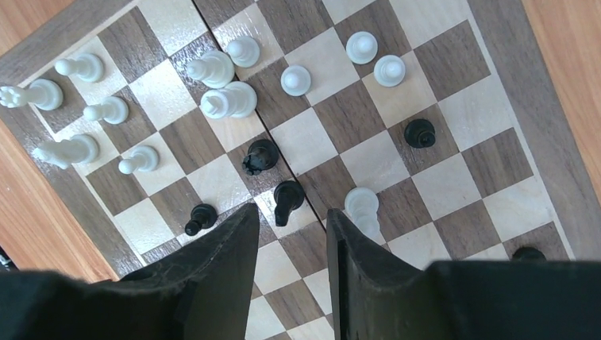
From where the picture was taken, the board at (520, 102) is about 17.6 centimeters away.
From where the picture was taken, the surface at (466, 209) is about 19.4 centimeters away.
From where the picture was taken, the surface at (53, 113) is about 20.6 centimeters away.
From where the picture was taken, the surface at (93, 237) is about 22.6 centimeters away.
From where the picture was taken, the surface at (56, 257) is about 26.4 centimeters away.
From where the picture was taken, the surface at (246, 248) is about 11.7 centimeters away.
